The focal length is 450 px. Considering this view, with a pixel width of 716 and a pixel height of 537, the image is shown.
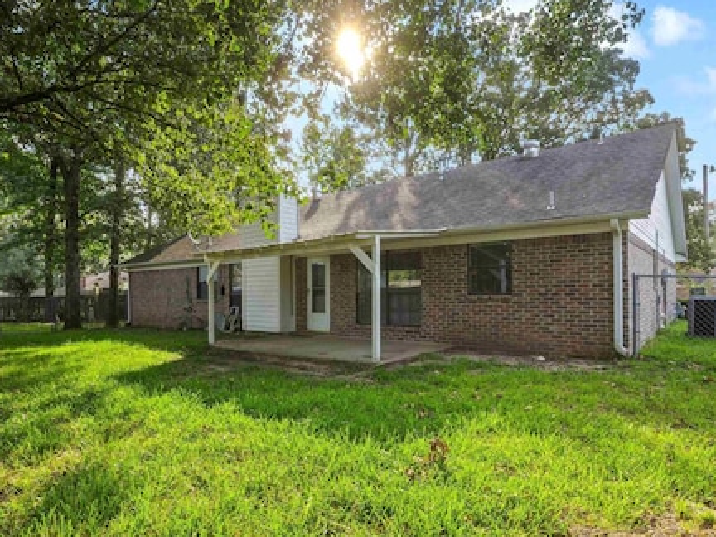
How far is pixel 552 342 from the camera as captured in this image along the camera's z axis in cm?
914

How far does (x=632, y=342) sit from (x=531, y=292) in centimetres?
191

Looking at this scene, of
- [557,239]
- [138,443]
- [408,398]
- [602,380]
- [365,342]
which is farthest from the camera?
[365,342]

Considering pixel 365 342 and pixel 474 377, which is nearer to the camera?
pixel 474 377

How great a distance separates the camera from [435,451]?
11.8 ft

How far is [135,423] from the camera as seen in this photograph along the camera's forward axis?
14.1 feet

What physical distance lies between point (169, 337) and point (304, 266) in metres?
4.54

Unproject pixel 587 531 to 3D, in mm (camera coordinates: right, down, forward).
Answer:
(1315, 1528, 2615)

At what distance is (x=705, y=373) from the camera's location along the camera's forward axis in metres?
7.30

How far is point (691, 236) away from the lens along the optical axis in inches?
938

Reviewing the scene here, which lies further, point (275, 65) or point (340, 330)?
point (340, 330)

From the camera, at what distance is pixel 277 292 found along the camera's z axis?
13.1 meters

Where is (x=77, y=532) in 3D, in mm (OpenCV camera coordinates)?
(-1594, 1498, 2293)

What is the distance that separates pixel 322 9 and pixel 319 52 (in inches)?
19.3

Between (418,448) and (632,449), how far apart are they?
1.77m

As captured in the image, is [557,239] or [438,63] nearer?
[438,63]

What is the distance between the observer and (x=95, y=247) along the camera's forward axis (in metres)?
21.2

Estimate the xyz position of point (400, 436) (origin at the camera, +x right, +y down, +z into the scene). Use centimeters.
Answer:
(37, 156, 406)

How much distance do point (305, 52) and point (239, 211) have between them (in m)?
3.30

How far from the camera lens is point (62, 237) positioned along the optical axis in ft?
57.2

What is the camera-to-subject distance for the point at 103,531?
2318mm

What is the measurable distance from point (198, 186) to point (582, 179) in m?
8.16

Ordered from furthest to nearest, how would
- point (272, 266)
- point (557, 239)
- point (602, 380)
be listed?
point (272, 266) → point (557, 239) → point (602, 380)
